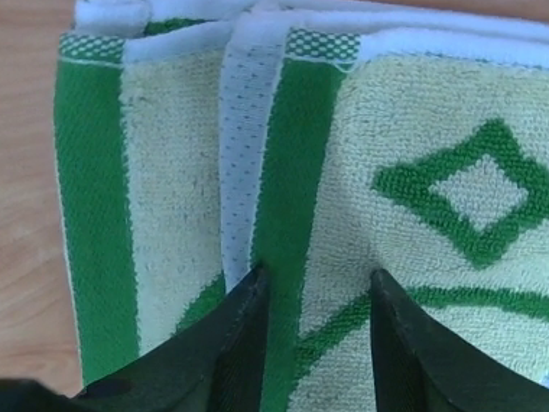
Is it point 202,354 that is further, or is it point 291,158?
point 291,158

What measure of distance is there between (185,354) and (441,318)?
3.27 inches

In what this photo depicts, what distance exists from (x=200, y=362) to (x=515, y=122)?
0.295 feet

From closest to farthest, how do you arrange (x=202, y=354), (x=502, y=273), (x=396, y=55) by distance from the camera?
(x=202, y=354) → (x=396, y=55) → (x=502, y=273)

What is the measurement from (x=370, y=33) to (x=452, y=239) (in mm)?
55

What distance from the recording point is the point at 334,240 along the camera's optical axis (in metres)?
0.140

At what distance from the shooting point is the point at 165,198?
0.457 feet

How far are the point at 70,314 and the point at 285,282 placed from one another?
0.065 meters

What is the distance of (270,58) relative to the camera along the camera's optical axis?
12.5cm

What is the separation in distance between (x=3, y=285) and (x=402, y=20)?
0.126 metres

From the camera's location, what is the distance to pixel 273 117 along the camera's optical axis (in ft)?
0.423

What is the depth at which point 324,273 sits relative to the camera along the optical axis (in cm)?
14.4

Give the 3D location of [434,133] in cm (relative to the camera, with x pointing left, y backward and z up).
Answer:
(-3.7, -12.9, 1.7)

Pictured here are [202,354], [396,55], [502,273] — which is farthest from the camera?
[502,273]

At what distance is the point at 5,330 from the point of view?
16.7 centimetres

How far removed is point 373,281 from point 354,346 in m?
0.026

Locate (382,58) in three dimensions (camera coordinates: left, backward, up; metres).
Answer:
(-0.024, -0.123, 0.033)

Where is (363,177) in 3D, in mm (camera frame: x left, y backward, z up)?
(-21, -133, 7)

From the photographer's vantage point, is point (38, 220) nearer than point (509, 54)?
No

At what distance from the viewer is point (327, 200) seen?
0.136 meters

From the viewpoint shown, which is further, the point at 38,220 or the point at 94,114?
the point at 38,220

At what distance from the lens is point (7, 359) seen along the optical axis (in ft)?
0.561

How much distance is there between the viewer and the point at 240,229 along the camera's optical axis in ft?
0.460
